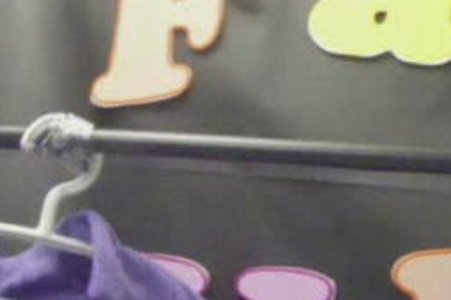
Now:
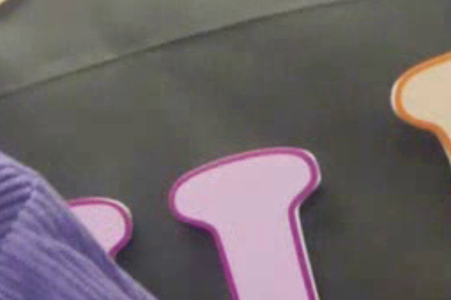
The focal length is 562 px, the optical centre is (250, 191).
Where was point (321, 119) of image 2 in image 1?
[347, 262]
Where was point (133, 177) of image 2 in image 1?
[217, 257]
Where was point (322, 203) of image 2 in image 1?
out of view
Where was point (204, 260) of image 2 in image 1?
out of view
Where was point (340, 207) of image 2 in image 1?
out of view
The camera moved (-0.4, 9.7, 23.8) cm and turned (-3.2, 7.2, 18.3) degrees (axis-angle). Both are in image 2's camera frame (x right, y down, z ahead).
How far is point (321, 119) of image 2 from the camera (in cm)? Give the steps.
In image 1: (347, 262)
Lens distortion: too large to triangulate
Estimated depth ≈ 43.7 cm
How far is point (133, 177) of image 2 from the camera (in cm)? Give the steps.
In image 1: (217, 257)
Lens distortion: too large to triangulate
Estimated depth ≈ 45.4 cm
